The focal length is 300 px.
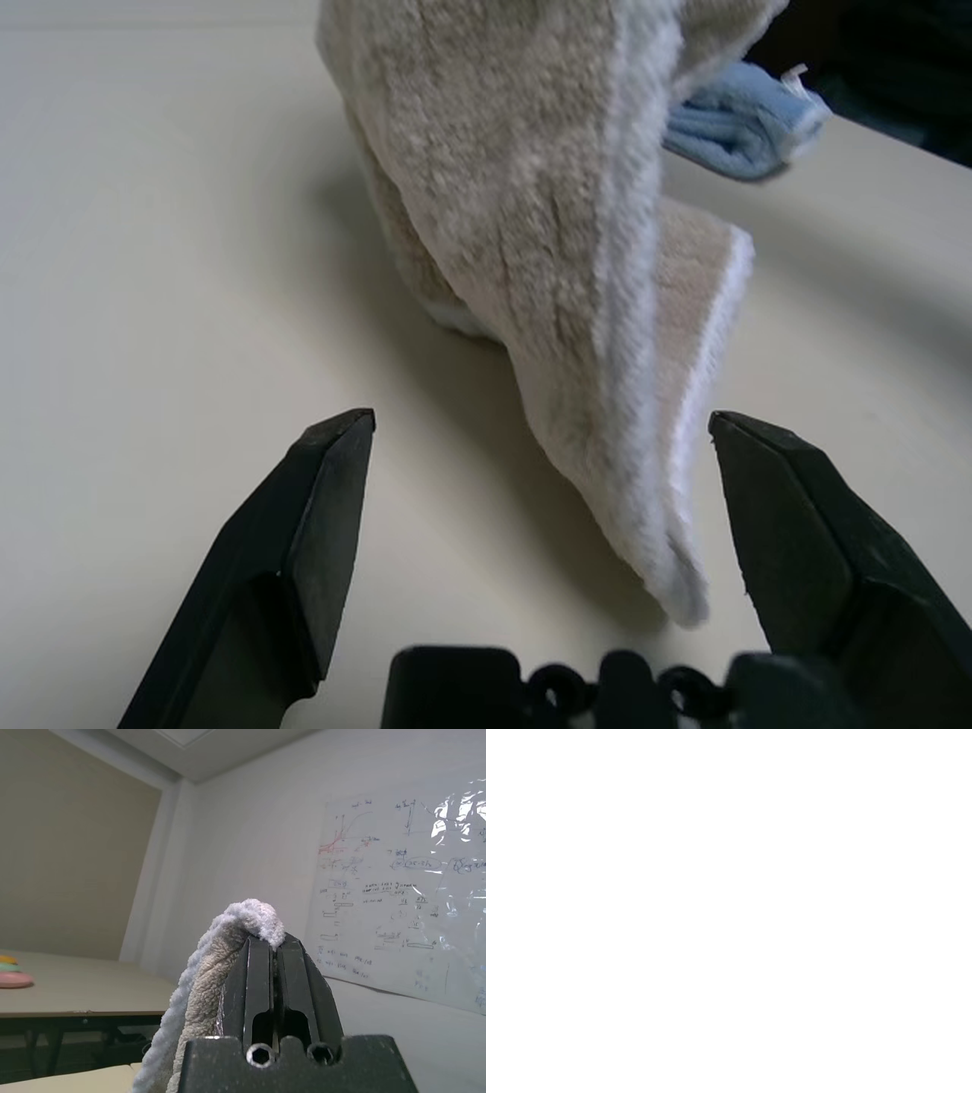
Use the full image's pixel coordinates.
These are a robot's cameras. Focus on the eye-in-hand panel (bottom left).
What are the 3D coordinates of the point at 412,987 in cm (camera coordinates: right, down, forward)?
(69.6, 29.8, 119.1)

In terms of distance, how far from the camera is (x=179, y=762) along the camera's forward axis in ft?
8.990

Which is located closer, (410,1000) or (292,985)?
(292,985)

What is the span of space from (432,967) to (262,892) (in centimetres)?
107.0

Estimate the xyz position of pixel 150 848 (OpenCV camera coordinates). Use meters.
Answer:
(-0.868, -0.636, 2.902)

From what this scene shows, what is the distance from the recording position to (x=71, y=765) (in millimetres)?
2450

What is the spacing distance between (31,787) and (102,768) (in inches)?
23.54

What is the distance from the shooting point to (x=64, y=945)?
96.21 inches

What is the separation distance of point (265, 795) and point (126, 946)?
5.938 feet

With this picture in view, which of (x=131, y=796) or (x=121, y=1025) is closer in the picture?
(x=121, y=1025)

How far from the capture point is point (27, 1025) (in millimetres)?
1004

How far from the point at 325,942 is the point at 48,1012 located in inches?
48.65

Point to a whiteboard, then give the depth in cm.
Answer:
(410,887), 128.8 cm

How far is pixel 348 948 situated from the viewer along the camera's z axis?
143.6cm

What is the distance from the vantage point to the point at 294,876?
180.4 centimetres

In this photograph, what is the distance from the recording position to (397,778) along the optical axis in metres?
1.452

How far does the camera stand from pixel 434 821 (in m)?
1.274

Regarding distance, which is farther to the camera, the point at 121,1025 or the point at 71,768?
the point at 71,768
